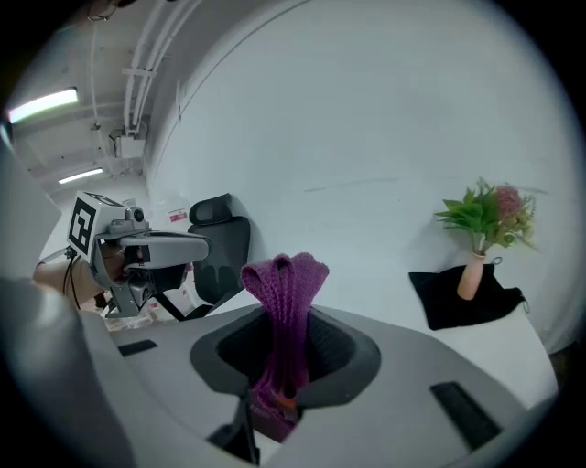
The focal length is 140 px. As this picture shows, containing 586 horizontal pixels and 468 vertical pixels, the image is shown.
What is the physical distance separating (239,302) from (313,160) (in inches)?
21.57

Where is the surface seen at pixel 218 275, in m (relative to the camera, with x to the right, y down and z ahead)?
(-0.443, 0.243, 0.769)

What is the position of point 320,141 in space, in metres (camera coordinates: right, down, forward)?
(0.101, -0.331, 0.422)

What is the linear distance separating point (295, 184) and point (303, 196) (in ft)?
0.194

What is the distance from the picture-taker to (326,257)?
554 millimetres

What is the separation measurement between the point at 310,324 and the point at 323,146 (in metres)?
0.510

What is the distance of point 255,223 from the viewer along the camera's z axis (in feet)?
2.354

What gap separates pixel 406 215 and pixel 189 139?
5.134 feet

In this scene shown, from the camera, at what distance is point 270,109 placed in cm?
47.0

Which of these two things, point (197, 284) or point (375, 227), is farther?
point (197, 284)

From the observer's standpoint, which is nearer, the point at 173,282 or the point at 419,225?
the point at 173,282

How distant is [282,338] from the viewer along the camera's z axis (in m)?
0.086

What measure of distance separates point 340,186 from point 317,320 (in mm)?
446

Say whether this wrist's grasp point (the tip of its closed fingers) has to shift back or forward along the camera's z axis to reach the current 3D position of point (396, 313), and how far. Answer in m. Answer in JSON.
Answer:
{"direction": "forward", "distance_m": 0.155}

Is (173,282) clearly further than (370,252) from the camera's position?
No

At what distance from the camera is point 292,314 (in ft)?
0.291

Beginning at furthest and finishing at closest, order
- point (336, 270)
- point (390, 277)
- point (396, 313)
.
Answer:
1. point (336, 270)
2. point (390, 277)
3. point (396, 313)

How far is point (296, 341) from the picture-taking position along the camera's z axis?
85mm

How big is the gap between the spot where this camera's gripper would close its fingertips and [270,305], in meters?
0.019

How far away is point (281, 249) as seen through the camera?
0.675m

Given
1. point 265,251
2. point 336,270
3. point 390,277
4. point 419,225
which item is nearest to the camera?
point 419,225

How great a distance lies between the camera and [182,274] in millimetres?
156

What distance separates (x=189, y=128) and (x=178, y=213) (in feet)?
2.595

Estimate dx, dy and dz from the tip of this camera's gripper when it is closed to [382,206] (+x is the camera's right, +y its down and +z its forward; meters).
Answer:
(0.293, -0.147, 0.277)

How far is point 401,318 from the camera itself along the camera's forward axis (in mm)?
241

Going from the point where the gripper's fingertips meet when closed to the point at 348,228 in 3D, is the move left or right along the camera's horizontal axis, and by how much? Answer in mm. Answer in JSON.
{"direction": "right", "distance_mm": 210}

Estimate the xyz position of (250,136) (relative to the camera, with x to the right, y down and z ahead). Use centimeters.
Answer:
(-19.6, -47.9, 56.7)
